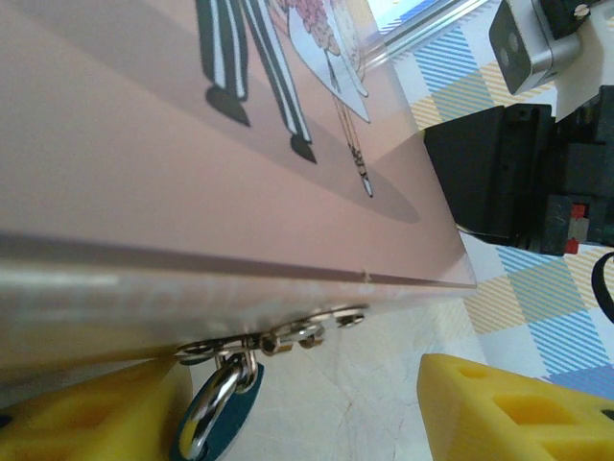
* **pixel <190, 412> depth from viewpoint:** 0.075 m
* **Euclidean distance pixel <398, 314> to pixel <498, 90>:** 0.522 m
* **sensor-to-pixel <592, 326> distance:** 0.590 m
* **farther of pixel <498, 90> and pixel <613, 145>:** pixel <498, 90>
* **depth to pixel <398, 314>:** 0.325 m
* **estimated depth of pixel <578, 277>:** 0.598 m
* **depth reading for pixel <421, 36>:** 0.697 m
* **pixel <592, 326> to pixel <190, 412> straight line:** 0.715 m
